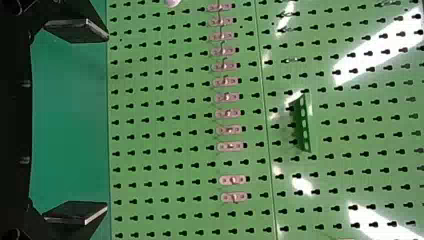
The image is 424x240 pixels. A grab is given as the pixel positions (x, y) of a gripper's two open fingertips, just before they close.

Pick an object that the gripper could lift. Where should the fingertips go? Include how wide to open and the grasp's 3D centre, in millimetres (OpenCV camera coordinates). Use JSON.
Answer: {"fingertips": [[296, 126], [318, 125]], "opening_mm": 60, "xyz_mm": [261, 11, 595]}

